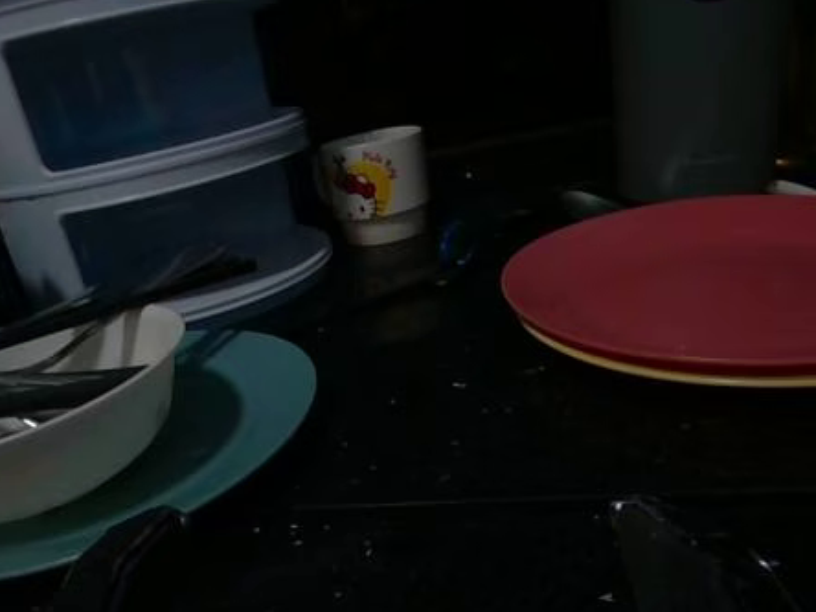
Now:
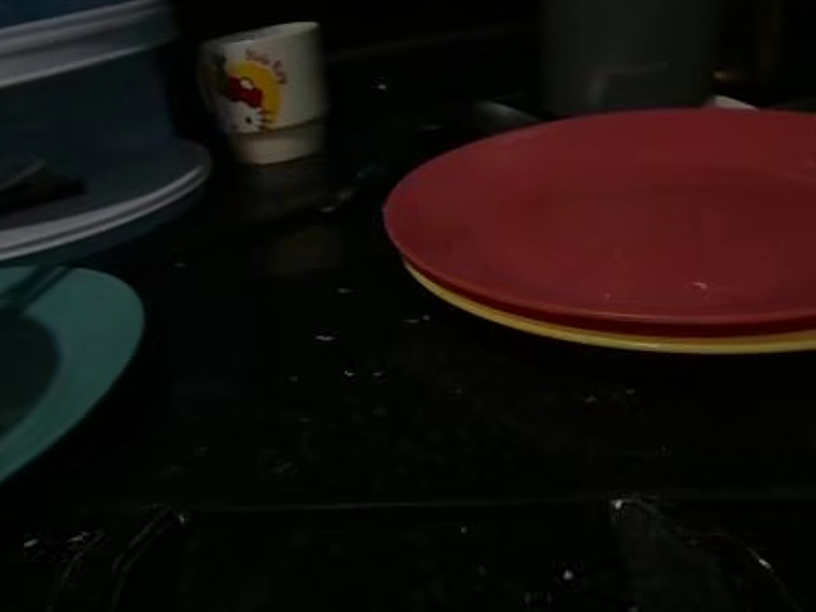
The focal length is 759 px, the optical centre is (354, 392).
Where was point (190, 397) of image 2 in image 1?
[357, 429]
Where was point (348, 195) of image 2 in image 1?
[456, 271]
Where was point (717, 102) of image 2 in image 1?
[779, 186]
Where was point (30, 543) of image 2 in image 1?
[256, 529]
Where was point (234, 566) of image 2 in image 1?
[421, 542]
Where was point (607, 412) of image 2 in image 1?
[700, 434]
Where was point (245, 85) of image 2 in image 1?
[361, 180]
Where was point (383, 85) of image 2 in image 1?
[469, 174]
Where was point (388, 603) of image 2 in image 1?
[545, 563]
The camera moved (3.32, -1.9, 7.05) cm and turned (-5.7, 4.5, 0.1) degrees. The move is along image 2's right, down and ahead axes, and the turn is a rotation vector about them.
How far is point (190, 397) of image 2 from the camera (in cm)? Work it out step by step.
Match in image 1: (357, 429)
Lens distortion: small
Corrected for the turn = (357, 429) rotated by (5.7, -4.5, -0.1) degrees = (297, 353)
Shift in x = 297 - 190 = 107 px
Pixels from centre = 297 - 354 = -57 px
Depth = (focal length * move right - pixels from centre * move ahead) / shift = (759 * 3.32 - (-57) * 7.05) / 107 = (2519.88 - (-401.85)) / 107 = 2921.73 / 107 = 27.3 cm
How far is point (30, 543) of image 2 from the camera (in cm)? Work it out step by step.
Match in image 1: (256, 529)
Lens distortion: small
Corrected for the turn = (256, 529) rotated by (5.7, -4.5, -0.1) degrees = (196, 454)
Shift in x = 196 - 30 = 166 px
Pixels from centre = 196 - 354 = -158 px
Depth = (focal length * move right - pixels from centre * move ahead) / shift = (759 * 3.32 - (-158) * 7.05) / 166 = (2519.88 - (-1113.9)) / 166 = 3633.78 / 166 = 21.9 cm
